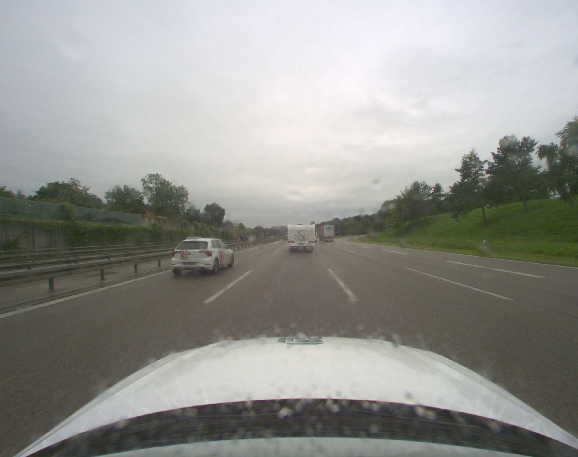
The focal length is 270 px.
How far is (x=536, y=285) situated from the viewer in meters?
7.63

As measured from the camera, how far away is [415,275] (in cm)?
961

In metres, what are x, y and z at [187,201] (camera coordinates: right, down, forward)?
(-27.12, -7.07, 73.62)

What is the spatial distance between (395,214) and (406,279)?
196 ft

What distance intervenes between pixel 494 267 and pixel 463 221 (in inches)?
1552

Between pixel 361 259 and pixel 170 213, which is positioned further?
pixel 170 213

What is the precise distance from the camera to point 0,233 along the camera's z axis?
26551 millimetres

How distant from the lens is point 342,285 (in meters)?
8.03

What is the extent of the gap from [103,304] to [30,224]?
32.0 m

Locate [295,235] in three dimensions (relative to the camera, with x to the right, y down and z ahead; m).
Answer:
(0.58, 0.57, 23.09)

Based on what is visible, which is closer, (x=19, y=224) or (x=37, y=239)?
(x=19, y=224)

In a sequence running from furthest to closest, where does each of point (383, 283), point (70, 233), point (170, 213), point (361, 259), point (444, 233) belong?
1. point (170, 213)
2. point (444, 233)
3. point (70, 233)
4. point (361, 259)
5. point (383, 283)

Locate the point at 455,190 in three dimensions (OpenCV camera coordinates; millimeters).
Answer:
(24191, -5426, 38663)

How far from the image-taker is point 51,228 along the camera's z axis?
30.9m

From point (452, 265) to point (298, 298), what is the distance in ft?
32.3

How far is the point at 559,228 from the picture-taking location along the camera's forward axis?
25.1m

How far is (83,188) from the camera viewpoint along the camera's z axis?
2615 inches

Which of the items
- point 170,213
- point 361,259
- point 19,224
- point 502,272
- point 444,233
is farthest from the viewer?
point 170,213

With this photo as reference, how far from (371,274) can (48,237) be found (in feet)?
120

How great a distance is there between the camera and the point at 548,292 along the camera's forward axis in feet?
21.8

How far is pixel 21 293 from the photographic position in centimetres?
767

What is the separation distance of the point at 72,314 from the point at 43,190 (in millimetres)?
52922

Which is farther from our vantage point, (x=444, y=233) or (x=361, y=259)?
(x=444, y=233)
